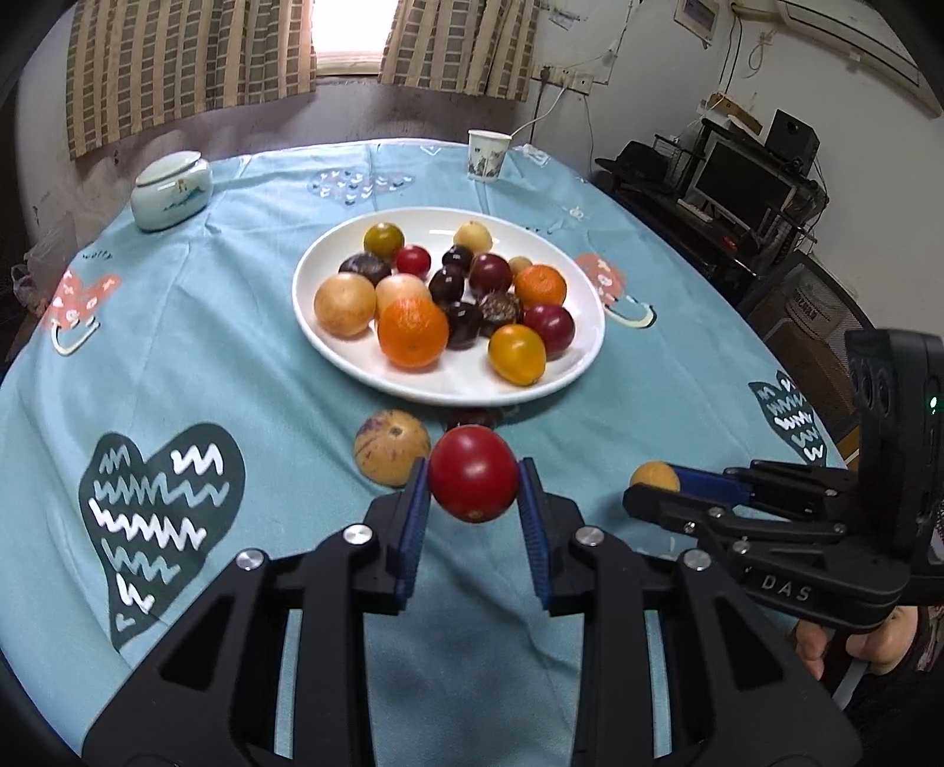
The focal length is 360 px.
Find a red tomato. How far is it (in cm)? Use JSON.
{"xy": [473, 474], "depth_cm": 10.7}
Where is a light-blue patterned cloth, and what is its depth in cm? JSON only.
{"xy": [206, 330], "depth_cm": 24.1}
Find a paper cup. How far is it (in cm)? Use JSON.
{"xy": [489, 154], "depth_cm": 51.0}
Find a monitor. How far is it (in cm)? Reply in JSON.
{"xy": [743, 179], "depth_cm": 99.1}
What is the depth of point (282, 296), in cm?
28.1
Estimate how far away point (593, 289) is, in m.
0.311
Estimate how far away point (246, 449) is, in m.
0.190
